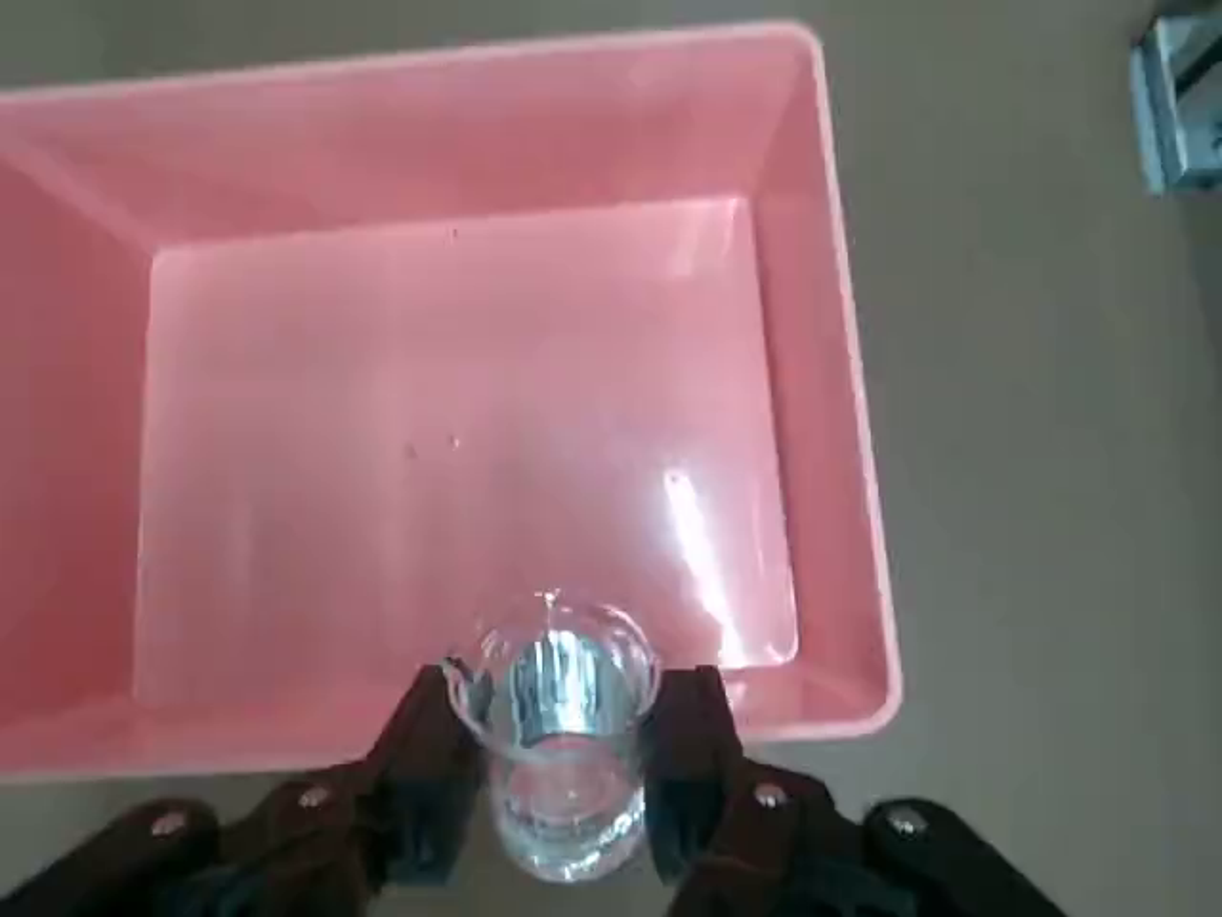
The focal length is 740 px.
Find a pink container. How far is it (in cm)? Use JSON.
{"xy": [392, 344], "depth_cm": 35.2}
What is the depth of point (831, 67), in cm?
37.0
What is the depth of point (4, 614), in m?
0.272
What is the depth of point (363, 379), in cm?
35.0
